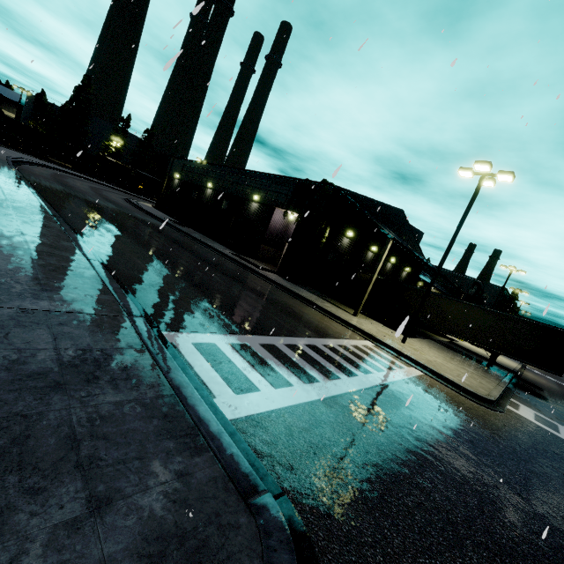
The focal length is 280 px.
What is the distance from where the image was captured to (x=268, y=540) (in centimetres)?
259

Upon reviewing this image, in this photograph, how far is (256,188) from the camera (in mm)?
27109

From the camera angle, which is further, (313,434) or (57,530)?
(313,434)

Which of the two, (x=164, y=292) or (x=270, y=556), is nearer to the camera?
(x=270, y=556)

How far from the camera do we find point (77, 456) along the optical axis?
8.73ft

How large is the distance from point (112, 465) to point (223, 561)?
132 centimetres

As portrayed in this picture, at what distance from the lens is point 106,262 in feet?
30.9

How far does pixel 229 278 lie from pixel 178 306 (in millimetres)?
7101

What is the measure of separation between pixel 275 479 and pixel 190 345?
3.44 m

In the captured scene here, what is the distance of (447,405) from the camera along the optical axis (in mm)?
9234

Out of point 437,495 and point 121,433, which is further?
point 437,495

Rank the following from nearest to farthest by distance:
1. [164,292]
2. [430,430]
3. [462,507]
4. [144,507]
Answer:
[144,507]
[462,507]
[430,430]
[164,292]

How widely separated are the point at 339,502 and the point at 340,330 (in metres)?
10.3

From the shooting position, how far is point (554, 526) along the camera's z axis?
5.12m

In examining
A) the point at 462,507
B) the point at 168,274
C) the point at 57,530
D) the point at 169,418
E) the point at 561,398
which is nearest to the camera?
the point at 57,530

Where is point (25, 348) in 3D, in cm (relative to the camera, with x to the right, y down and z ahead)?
(-340, 88, 374)

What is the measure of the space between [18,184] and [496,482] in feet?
75.9

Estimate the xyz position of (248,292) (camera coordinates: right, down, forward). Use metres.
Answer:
(-1.61, 0.49, 13.76)

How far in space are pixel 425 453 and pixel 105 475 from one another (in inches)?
229

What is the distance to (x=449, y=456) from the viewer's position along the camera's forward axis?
20.0 ft

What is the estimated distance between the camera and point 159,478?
9.07 ft

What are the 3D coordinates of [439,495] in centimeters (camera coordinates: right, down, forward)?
(260, 353, 466)

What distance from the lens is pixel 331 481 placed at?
4.01 metres
